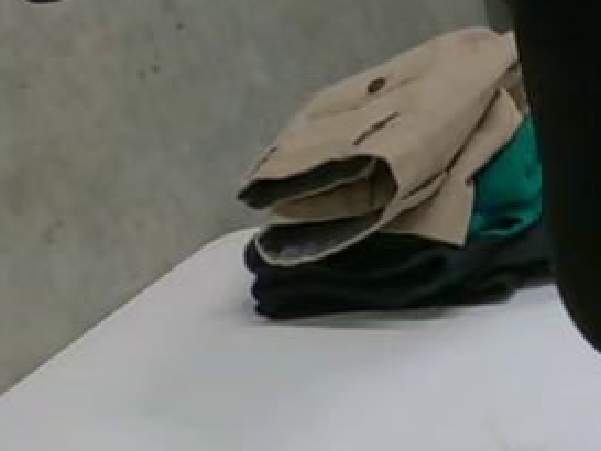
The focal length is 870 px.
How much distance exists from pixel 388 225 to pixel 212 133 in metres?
0.48

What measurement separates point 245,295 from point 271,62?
465mm

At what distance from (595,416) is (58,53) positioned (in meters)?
0.63

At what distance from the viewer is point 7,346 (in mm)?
781

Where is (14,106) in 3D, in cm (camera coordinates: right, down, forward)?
(-27.8, -11.6, 81.5)

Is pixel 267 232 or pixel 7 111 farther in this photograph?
pixel 7 111

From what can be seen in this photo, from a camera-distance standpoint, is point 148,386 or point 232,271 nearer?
point 148,386

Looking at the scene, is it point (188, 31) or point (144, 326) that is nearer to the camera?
point (144, 326)

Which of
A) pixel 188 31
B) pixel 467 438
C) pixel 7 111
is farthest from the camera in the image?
pixel 188 31

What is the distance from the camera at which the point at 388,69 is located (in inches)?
27.58

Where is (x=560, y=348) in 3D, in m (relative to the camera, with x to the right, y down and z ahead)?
(0.152, 0.073, 0.533)

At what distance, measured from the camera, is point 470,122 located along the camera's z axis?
0.60 metres

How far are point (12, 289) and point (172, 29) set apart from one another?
384 mm

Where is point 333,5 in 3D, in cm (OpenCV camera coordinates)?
(4.6, -32.5, 129.9)

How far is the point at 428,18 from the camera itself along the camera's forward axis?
1549 millimetres

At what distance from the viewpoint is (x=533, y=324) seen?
22.41 inches

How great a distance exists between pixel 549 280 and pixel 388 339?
4.63 inches

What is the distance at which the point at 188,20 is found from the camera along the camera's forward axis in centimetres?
103.4

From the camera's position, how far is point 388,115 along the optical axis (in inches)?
24.05

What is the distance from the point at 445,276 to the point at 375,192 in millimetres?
74

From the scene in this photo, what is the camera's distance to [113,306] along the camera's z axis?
2.932 ft

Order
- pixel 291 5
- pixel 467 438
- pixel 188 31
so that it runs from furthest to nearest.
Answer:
pixel 291 5
pixel 188 31
pixel 467 438

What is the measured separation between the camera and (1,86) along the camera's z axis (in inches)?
31.70
